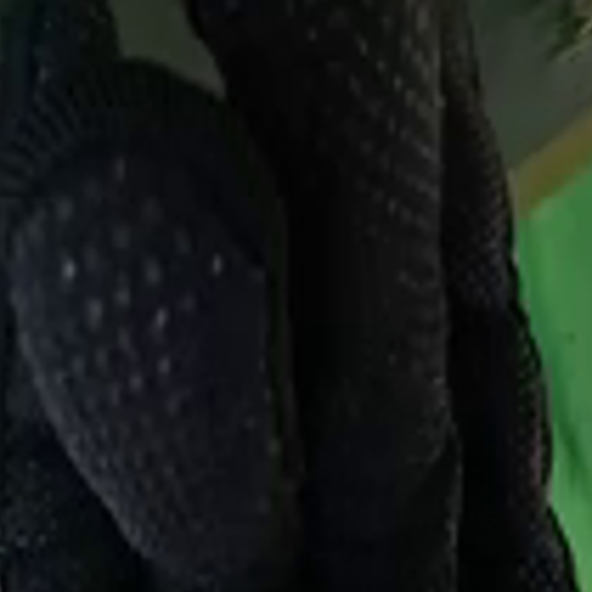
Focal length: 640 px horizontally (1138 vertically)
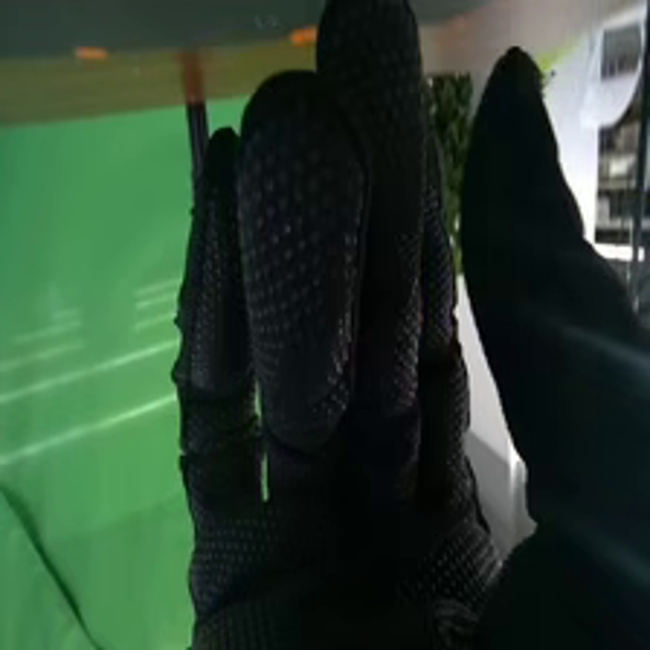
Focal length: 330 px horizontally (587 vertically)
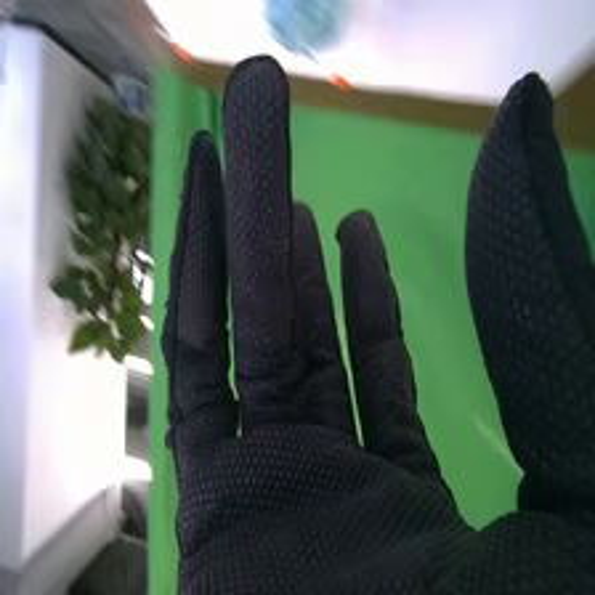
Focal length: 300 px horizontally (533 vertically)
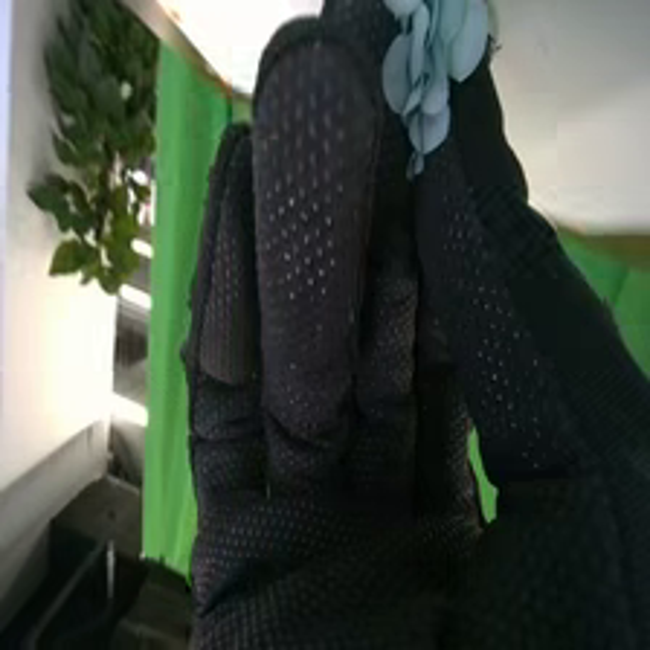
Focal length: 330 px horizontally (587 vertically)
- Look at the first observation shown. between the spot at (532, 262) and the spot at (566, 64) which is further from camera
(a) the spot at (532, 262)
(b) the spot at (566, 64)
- (a) the spot at (532, 262)
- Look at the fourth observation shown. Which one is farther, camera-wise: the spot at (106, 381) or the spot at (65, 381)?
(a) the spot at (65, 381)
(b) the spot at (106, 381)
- (b) the spot at (106, 381)
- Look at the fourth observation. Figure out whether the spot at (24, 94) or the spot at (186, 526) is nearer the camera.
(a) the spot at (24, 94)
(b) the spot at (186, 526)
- (b) the spot at (186, 526)
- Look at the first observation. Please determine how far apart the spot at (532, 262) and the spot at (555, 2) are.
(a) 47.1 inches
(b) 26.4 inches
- (a) 47.1 inches
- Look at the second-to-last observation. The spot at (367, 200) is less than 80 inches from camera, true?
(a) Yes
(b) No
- (a) Yes
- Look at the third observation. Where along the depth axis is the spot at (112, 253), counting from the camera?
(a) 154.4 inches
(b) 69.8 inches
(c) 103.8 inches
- (c) 103.8 inches
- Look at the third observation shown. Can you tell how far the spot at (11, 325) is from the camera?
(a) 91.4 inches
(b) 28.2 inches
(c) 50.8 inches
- (a) 91.4 inches
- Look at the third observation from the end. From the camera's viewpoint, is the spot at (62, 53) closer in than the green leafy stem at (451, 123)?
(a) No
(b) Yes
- (b) Yes
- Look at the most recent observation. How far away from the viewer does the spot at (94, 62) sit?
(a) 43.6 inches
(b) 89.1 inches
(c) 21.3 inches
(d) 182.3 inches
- (b) 89.1 inches
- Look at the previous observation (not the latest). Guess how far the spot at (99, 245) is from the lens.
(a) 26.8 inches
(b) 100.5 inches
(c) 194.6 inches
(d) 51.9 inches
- (b) 100.5 inches
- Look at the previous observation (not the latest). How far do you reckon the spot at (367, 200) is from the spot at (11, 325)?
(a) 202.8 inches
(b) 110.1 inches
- (b) 110.1 inches
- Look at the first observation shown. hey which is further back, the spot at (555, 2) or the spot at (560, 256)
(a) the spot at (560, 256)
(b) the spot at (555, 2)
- (a) the spot at (560, 256)
